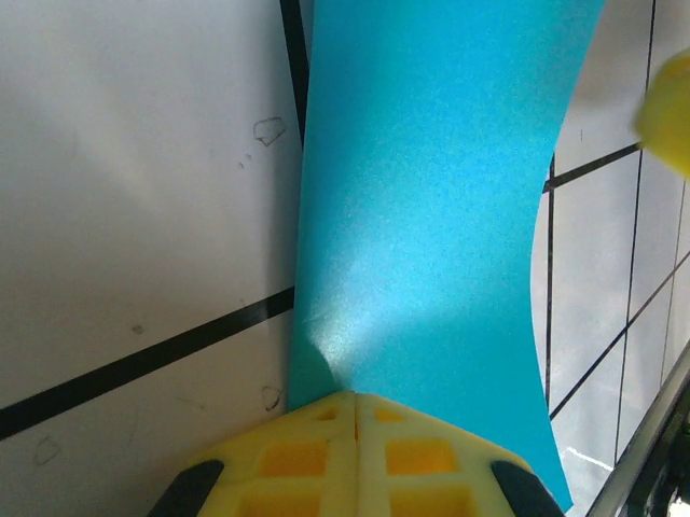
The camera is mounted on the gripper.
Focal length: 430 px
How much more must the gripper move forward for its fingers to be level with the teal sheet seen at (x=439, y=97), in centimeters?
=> Approximately 3.3 centimeters.
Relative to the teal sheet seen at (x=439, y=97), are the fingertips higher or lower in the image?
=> The fingertips are lower in the image.
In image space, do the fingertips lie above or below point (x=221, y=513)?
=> In the picture, the fingertips are above point (x=221, y=513).
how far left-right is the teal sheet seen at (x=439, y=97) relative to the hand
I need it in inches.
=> 0.8 inches to the right, more or less.
